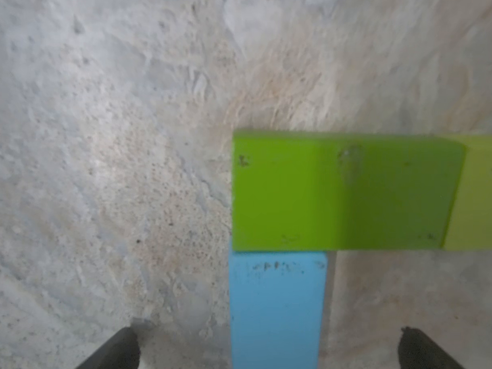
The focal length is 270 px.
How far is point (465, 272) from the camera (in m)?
0.11
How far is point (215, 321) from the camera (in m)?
0.10
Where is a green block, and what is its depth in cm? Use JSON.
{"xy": [340, 190], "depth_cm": 7.5}
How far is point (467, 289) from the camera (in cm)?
10.9
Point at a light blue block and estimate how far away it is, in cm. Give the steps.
Location: (275, 330)
Edges: (230, 332), (320, 332)
Size in the image = 320 − 230 = 90 px
Actual size ≈ 2.9 cm
Depth = focal length × actual size / size in the image = 270 × 2.9 / 90 = 8.7 cm
